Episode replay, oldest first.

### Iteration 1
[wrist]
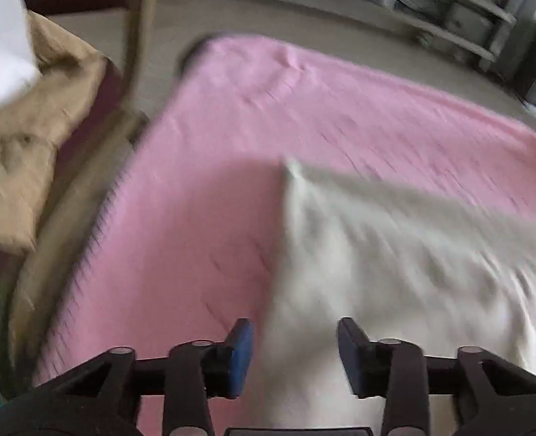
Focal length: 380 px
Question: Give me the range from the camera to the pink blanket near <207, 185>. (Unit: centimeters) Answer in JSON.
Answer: {"value_cm": 30.0}

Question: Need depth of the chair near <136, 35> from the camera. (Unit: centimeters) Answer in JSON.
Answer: {"value_cm": 35.5}


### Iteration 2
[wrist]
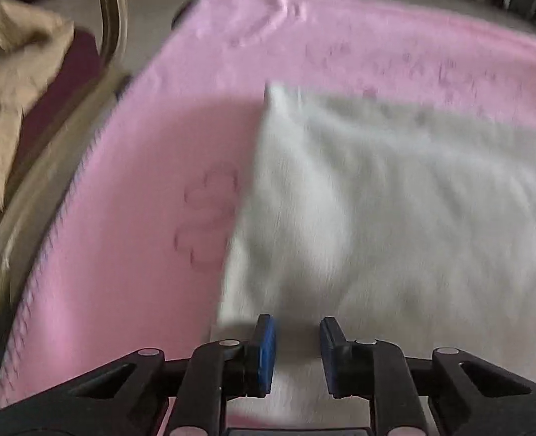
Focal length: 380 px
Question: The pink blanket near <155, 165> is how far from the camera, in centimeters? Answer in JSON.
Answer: {"value_cm": 25.1}

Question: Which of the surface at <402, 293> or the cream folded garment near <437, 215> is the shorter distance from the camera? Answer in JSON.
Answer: {"value": "surface at <402, 293>"}

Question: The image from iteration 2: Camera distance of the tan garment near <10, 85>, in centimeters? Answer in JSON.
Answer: {"value_cm": 22.1}

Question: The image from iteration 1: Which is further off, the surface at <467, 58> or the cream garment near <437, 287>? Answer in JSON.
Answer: {"value": "surface at <467, 58>"}

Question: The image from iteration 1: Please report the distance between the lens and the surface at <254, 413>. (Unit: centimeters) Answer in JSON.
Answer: {"value_cm": 18.2}

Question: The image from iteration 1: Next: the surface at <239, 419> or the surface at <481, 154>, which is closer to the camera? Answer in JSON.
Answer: {"value": "surface at <239, 419>"}

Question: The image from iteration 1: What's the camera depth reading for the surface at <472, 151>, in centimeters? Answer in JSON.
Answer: {"value_cm": 45.0}

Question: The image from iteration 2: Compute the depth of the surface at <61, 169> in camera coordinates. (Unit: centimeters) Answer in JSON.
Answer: {"value_cm": 25.1}

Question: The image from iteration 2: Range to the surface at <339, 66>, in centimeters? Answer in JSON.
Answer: {"value_cm": 34.2}

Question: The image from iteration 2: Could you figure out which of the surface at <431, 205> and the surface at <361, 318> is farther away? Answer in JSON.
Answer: {"value": "surface at <431, 205>"}

